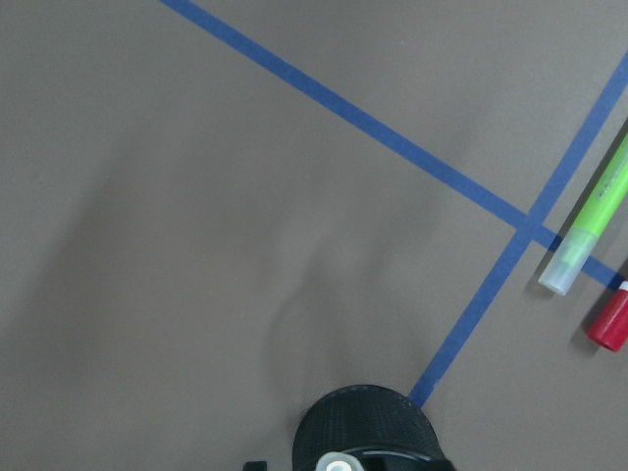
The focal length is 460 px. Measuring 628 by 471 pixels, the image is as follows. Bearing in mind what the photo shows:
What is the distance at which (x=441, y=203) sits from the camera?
262 mm

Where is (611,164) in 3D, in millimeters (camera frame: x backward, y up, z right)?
(-253, 41, 166)

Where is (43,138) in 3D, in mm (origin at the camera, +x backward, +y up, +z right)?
(-278, 60, -165)

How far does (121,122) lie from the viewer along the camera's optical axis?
27.6cm

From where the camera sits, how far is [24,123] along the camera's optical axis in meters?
0.279

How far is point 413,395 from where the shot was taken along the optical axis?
25.7cm

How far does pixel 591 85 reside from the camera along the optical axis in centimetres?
26.2

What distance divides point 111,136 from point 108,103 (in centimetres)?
2.1

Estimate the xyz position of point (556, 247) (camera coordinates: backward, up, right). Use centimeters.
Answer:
(-25.7, -0.6, 13.7)

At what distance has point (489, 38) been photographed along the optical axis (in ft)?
0.876

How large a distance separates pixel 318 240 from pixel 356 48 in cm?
11.7

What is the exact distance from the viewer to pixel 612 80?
26.2 cm

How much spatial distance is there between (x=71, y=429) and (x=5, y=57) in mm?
232

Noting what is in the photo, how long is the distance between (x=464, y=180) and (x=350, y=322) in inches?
4.12

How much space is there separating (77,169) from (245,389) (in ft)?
0.545

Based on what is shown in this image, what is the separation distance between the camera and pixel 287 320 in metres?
0.263

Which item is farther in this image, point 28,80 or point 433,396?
point 28,80

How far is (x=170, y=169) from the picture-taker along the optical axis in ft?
0.893

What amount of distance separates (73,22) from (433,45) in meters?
0.222
